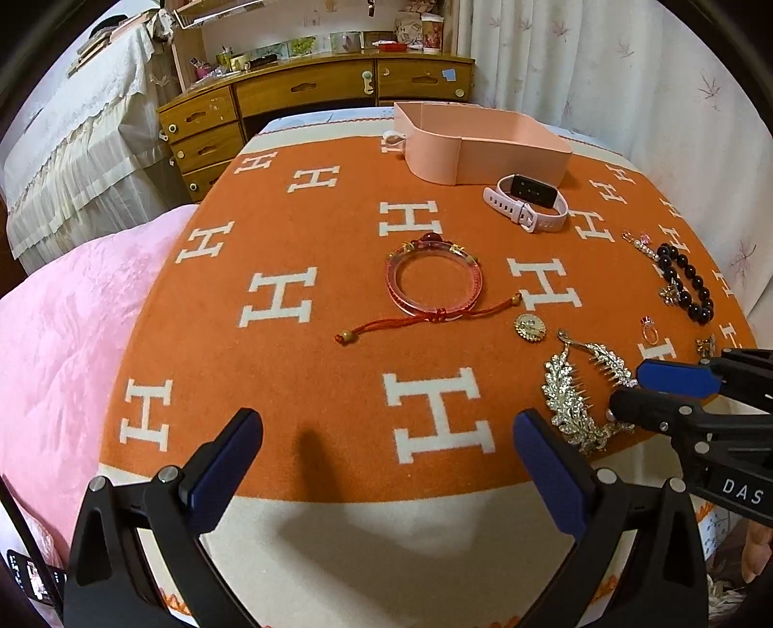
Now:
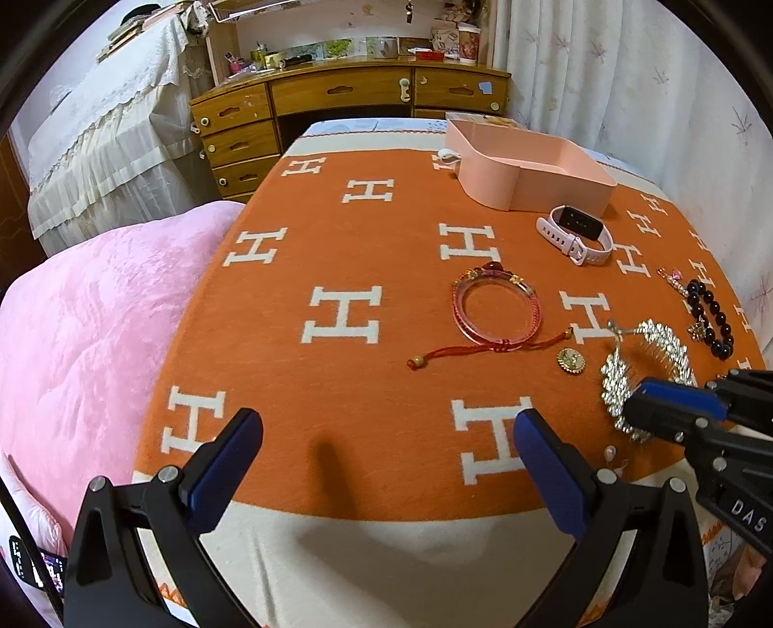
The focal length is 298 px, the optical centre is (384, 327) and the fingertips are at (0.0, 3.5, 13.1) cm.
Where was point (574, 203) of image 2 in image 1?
[525, 171]
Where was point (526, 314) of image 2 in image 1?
[466, 283]
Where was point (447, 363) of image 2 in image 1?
[378, 337]
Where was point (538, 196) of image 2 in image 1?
[486, 168]
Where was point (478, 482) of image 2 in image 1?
[414, 461]
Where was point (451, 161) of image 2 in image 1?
[396, 142]
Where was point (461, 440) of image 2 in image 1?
[394, 416]
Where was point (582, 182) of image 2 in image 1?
[533, 150]
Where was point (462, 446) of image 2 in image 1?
[395, 422]
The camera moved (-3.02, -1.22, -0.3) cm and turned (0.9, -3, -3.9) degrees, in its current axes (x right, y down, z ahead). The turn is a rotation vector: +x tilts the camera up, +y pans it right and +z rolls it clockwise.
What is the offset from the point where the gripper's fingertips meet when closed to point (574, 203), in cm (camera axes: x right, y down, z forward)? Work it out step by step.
In image 1: (525, 171)
Lens distortion: too large to triangulate
Depth ~ 23.4 cm
Right of the camera ~ 18.9 cm
Down from the camera ~ -12.4 cm
From the fingertips = (right, down, depth) - fingertips = (18.9, -12.4, 23.4) - (0.0, 3.5, 13.1) = (18.9, -15.9, 10.3) cm
Would the fingertips close on that exact spot? no
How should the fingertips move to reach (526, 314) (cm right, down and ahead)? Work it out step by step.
In image 1: (466, 283)
Lens distortion: too large to triangulate
Depth ~ 17.9 cm
Right of the camera ~ 9.3 cm
Down from the camera ~ -0.8 cm
From the fingertips = (right, down, depth) - fingertips = (9.3, -0.8, 17.9) - (0.0, 3.5, 13.1) = (9.3, -4.3, 4.8) cm
Would the fingertips close on that exact spot? no
